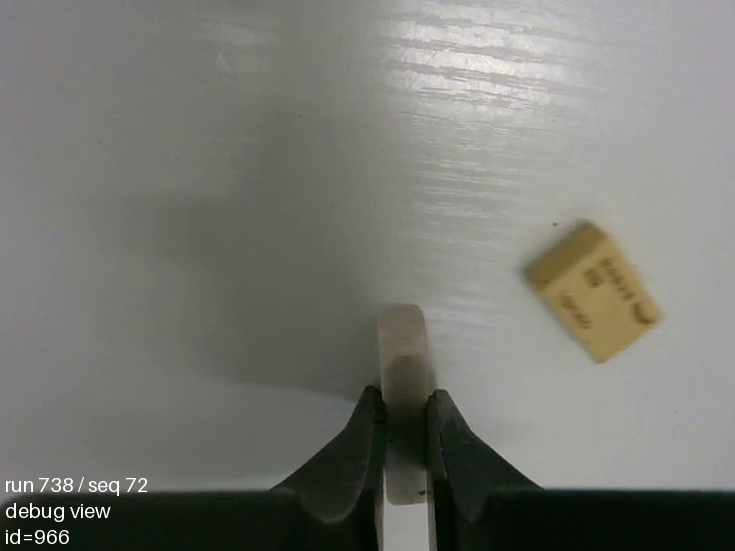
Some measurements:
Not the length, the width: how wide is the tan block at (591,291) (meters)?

0.023 meters.

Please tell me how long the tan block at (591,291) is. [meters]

0.035 meters.

